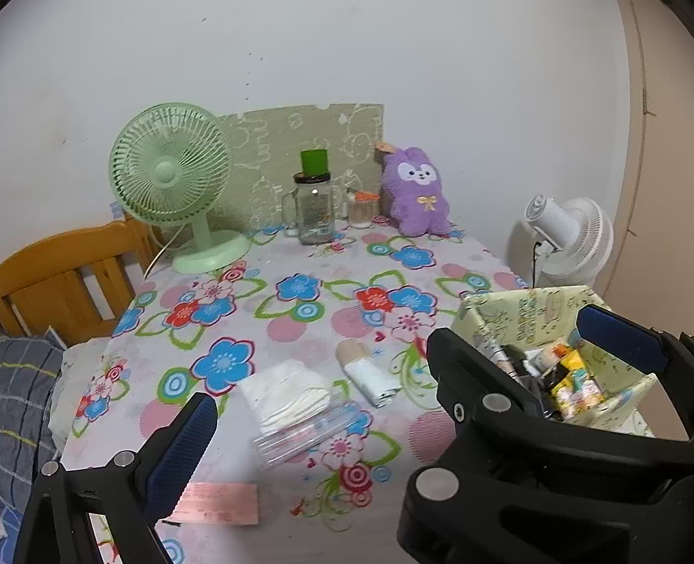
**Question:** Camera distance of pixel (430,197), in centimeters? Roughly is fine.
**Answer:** 62 cm.

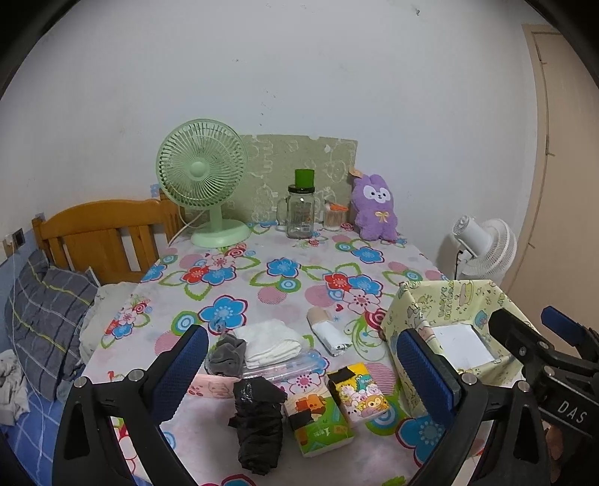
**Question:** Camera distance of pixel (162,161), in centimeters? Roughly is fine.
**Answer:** 41 cm.

